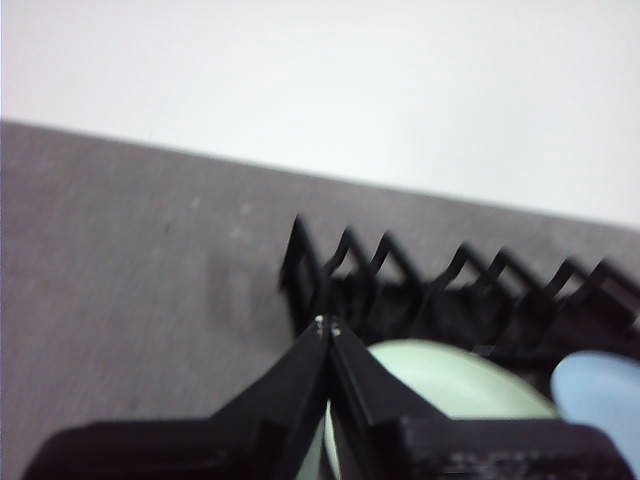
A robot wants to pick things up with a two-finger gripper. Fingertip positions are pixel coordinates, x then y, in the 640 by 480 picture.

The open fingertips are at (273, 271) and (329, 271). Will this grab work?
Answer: Yes

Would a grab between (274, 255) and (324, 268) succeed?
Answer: Yes

